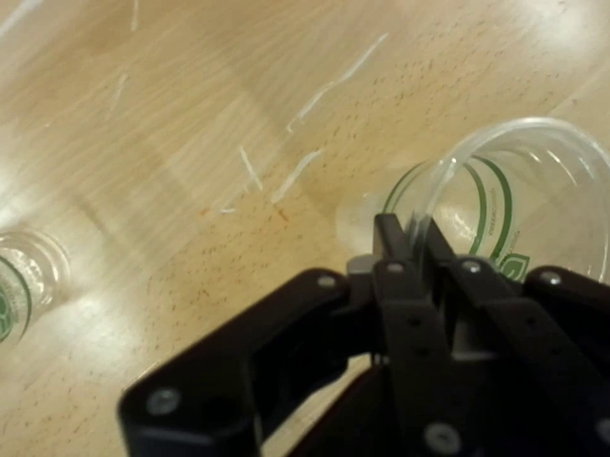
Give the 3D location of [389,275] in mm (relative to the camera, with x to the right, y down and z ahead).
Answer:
(23, 13, 126)

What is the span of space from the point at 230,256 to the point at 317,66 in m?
0.123

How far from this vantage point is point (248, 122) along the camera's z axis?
0.886 ft

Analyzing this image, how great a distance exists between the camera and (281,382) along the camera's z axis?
0.108 metres

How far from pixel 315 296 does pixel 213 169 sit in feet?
0.573

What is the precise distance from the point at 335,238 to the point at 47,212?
0.546 feet

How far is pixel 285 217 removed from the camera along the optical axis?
28.2cm

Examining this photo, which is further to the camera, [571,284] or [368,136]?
[368,136]

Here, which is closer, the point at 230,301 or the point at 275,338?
the point at 275,338

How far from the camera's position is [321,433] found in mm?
81

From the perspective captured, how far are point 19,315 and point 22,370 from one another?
87mm

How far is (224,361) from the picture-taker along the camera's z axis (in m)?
0.095

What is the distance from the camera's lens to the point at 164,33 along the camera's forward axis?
0.259 metres

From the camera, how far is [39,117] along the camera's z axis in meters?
0.266

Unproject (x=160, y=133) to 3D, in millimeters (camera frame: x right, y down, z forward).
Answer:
(-82, -54, 270)

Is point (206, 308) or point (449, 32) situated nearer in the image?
point (449, 32)

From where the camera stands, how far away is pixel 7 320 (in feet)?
0.718

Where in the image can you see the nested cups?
(562, 197)
